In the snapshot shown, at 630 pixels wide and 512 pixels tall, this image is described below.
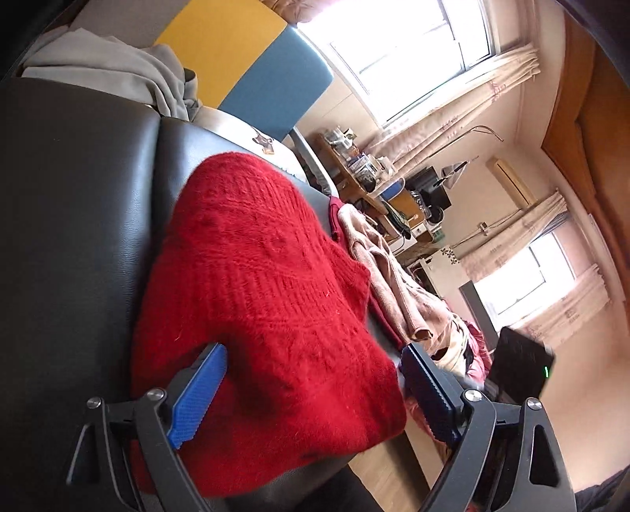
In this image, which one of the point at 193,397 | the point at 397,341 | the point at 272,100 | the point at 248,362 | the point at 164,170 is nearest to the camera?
the point at 193,397

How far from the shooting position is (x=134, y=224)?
178 millimetres

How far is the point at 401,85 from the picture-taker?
1.243 meters

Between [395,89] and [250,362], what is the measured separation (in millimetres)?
1881

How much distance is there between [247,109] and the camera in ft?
2.556

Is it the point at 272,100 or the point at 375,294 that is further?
the point at 272,100

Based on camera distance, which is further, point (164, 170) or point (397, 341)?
point (397, 341)

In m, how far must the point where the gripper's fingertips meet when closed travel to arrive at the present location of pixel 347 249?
0.439

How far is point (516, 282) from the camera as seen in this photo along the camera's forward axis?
2.267 m

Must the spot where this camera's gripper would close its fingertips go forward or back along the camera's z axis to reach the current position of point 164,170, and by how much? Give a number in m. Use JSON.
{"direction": "forward", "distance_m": 0.111}

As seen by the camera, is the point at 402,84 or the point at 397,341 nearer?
the point at 397,341

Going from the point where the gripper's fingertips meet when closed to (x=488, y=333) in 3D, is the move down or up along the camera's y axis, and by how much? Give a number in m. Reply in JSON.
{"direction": "down", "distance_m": 0.704}

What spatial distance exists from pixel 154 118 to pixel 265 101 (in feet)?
2.288

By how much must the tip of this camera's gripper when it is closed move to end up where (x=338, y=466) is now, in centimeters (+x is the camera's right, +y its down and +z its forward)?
(2.7, 17.1, 7.0)

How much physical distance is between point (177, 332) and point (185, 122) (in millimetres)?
397

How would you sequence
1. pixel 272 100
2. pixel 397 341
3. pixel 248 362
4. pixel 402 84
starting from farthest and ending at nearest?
pixel 402 84 > pixel 272 100 > pixel 397 341 > pixel 248 362

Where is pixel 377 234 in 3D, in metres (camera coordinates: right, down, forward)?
(0.178, -0.111, 0.655)

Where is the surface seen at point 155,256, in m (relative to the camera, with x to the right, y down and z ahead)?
(-0.143, -0.016, 0.185)

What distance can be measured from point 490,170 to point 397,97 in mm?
1990

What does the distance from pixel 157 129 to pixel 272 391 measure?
1.258 ft

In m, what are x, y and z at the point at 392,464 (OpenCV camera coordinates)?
(0.451, 1.085, 1.017)

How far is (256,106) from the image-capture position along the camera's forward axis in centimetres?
78.8

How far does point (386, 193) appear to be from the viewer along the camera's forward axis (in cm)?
197.9

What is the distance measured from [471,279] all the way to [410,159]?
1907mm

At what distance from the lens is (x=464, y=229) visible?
267.1 centimetres

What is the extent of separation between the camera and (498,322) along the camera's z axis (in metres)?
2.416

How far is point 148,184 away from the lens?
211 millimetres
